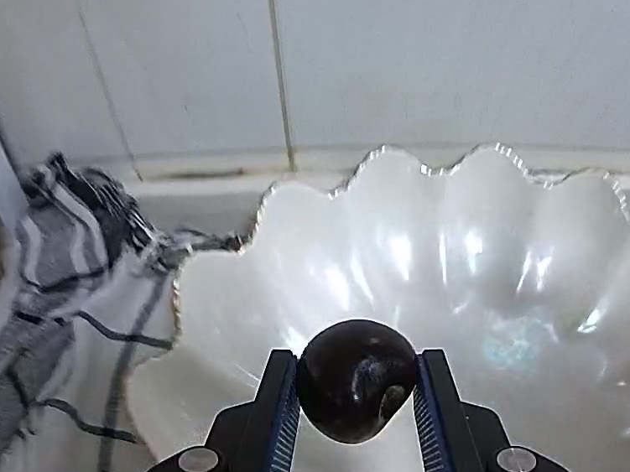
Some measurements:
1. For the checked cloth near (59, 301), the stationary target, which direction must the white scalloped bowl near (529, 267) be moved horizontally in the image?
left
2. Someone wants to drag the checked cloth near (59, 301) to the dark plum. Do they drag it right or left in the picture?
right
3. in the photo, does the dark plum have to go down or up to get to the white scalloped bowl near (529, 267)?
up
